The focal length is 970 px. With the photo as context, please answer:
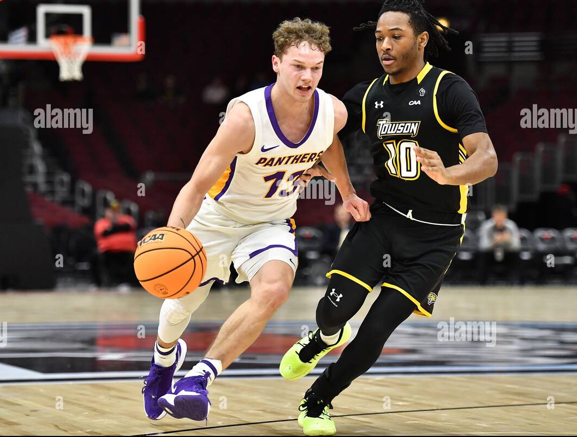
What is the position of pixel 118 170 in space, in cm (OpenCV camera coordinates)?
(-434, -122, 2477)

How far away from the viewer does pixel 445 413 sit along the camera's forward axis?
17.2 ft

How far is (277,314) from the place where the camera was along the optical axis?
12414 mm

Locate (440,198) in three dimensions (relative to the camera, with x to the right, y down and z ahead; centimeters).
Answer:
(80, -11, 508)

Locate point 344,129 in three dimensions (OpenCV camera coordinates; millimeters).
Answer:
(307, -491, 5330)

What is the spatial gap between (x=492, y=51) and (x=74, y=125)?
11988 mm

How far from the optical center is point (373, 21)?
5470mm

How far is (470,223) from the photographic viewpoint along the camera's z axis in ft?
65.7

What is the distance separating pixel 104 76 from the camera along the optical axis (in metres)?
27.4

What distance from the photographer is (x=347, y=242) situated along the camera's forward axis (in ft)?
17.0

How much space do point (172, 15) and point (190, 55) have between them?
129 cm

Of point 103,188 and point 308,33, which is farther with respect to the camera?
point 103,188

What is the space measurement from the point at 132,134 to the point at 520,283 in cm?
1166

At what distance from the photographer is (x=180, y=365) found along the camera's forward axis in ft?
18.1

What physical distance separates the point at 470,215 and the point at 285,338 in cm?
1176

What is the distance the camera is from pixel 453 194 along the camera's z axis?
5110 mm

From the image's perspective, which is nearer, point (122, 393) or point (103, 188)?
point (122, 393)

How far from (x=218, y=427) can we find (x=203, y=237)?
108cm

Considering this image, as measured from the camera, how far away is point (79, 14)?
58.2 ft

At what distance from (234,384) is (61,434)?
2.02 m

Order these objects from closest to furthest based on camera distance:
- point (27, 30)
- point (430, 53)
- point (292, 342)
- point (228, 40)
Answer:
point (430, 53) → point (292, 342) → point (27, 30) → point (228, 40)
